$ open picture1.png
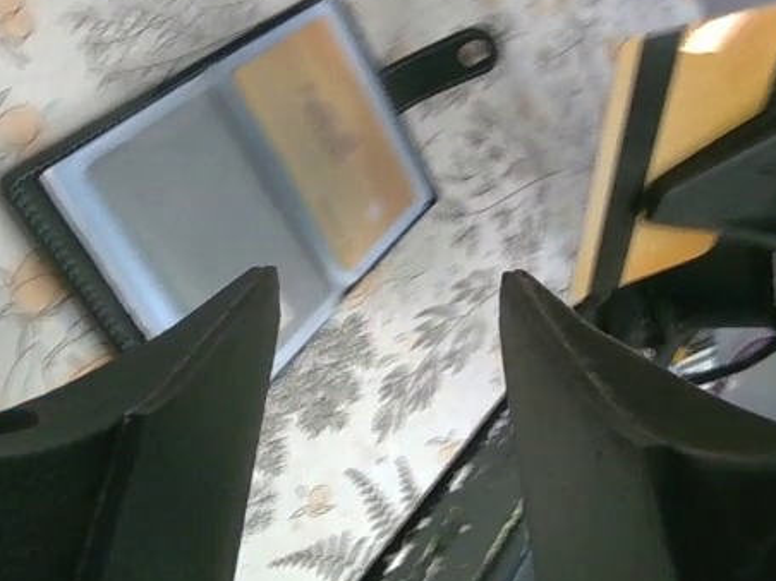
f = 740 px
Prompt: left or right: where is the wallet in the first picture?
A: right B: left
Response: B

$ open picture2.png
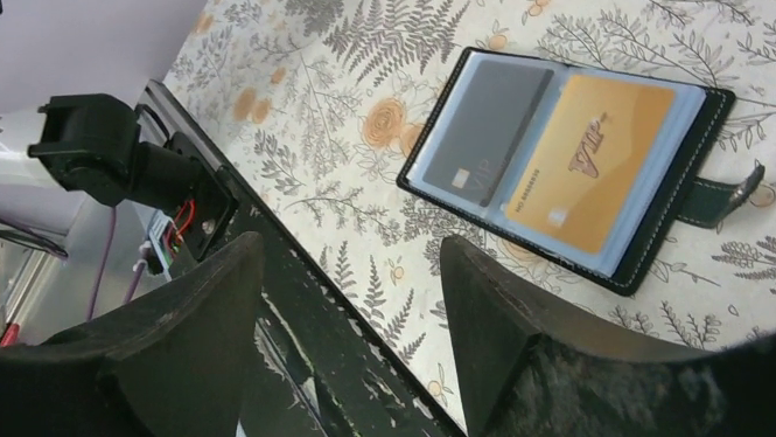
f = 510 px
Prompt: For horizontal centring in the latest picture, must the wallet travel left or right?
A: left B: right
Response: A

